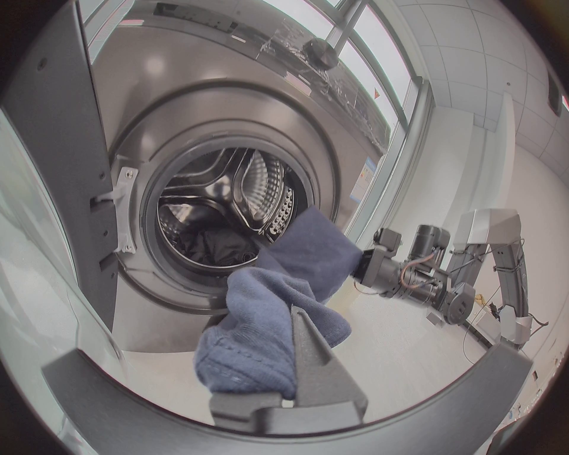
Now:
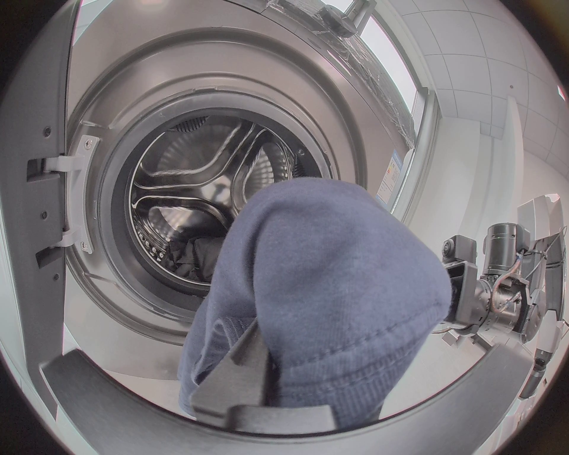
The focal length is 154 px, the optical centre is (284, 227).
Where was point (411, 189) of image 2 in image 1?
[400, 176]
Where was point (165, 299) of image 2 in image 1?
[191, 280]
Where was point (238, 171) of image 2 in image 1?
[237, 172]
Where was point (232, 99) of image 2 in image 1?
[239, 141]
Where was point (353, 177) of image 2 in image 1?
[331, 182]
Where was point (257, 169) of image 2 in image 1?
[253, 169]
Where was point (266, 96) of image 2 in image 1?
[262, 135]
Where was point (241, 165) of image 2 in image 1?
[239, 167]
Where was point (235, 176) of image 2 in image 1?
[234, 176]
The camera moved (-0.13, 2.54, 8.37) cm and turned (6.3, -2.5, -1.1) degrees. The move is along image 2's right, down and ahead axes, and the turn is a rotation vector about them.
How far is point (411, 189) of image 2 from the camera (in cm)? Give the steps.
In image 1: (400, 176)
Lens distortion: too large to triangulate
Depth by eye: about 150.2 cm
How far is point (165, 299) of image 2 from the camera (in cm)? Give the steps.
In image 1: (191, 280)
Lens distortion: too large to triangulate
Depth by eye: about 17.4 cm
